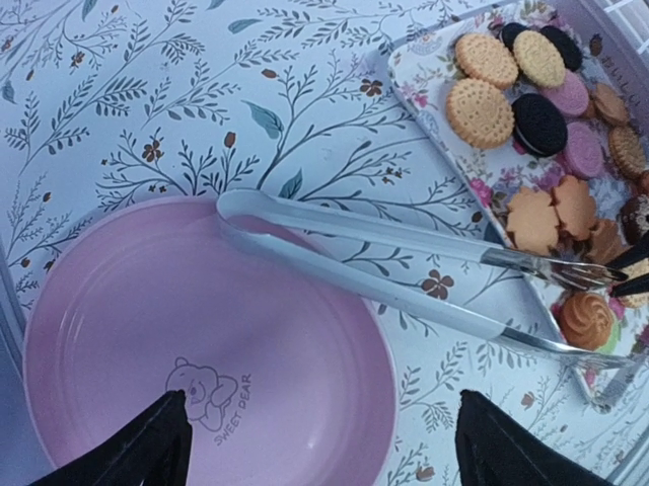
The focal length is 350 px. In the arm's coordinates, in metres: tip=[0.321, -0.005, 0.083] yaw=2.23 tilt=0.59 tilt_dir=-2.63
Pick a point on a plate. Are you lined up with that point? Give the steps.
Plate: pixel (203, 344)
Going straight down, the gripper lands at: (308, 361)
Gap right in the image ≈ -0.054 m
Gap up in the image ≈ 0.008 m
Image right, in the arm's axes = (cos(yaw), sin(yaw)) = (cos(2.23), sin(2.23)) = (-0.612, 0.790)
Image up, in the arm's axes = (-sin(yaw), cos(yaw)) = (-0.790, -0.612)
Move = gap right × image right + gap up × image up = -0.054 × (-0.612, 0.790) + 0.008 × (-0.790, -0.612) = (0.027, -0.048) m
Target = tip + move = (0.321, -0.005) + (0.027, -0.048) = (0.348, -0.053) m
Distance to move = √(0.027² + (-0.048)²) = 0.055 m
Lined up (within 0.02 m)? 0.055 ≥ 0.02, so no
